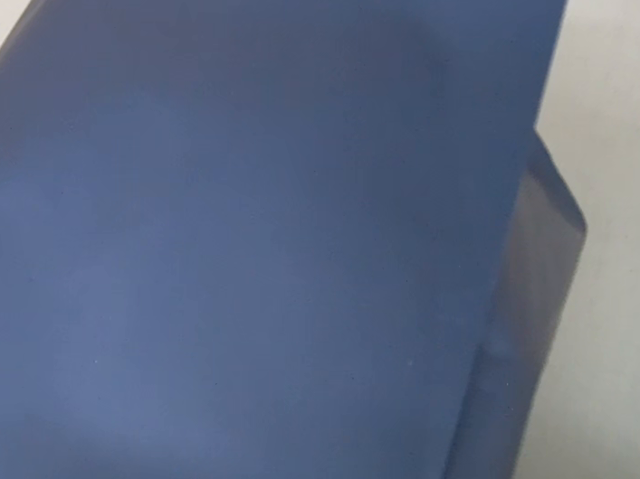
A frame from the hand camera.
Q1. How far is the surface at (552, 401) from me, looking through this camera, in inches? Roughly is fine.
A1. 8 in

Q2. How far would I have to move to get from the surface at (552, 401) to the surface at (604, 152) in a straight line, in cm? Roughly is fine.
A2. 9 cm

